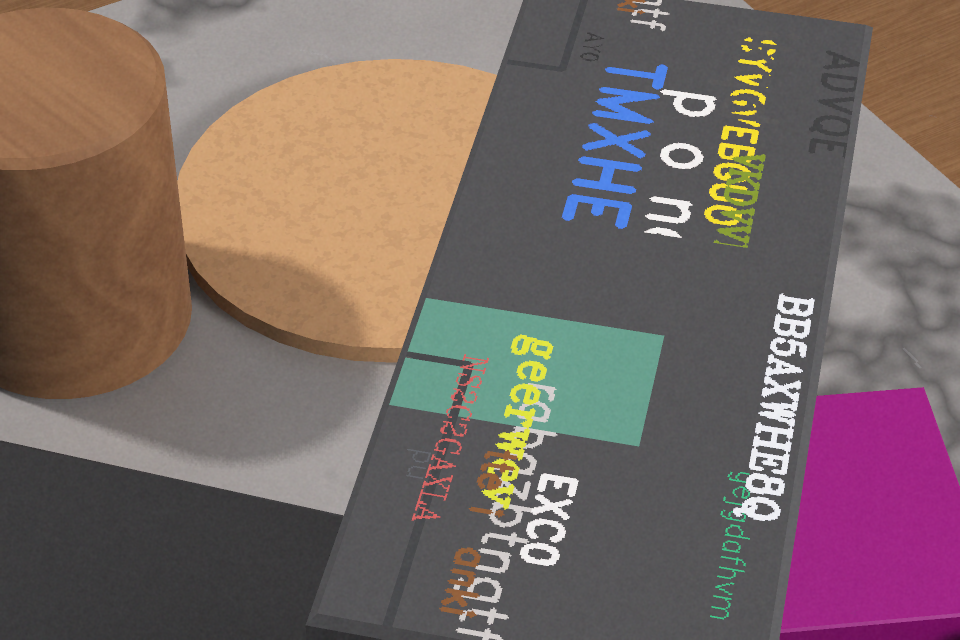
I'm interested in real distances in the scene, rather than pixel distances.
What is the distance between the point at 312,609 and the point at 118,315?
0.238 meters

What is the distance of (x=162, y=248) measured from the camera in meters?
0.412

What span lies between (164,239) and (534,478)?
0.762 ft

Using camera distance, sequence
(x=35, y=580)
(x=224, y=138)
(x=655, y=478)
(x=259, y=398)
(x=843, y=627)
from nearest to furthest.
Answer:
(x=655, y=478) < (x=843, y=627) < (x=35, y=580) < (x=259, y=398) < (x=224, y=138)

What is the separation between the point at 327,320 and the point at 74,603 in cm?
8.7

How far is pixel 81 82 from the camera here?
1.299 feet

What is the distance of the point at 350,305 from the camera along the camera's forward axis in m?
0.436

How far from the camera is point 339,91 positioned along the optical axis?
0.485 meters

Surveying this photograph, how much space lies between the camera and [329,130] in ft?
1.560

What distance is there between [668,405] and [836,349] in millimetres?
244

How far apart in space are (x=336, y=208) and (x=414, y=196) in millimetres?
17

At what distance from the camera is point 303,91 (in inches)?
19.09

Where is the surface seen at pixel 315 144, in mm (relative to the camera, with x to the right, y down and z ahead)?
(-35, -38, 472)

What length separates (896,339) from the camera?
1.432 feet

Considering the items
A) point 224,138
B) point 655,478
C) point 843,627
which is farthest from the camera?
point 224,138

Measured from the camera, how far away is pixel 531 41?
23.4 centimetres

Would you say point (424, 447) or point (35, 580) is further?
point (35, 580)

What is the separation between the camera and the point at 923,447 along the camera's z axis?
37.8 centimetres

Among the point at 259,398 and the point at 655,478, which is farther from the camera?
the point at 259,398

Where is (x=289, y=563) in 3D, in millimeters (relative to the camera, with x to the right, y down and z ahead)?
(-33, 42, 379)

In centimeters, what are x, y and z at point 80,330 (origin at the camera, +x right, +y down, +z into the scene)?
(-7.5, 0.2, 40.9)

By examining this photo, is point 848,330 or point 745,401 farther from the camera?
point 848,330

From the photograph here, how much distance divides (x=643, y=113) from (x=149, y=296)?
8.07 inches
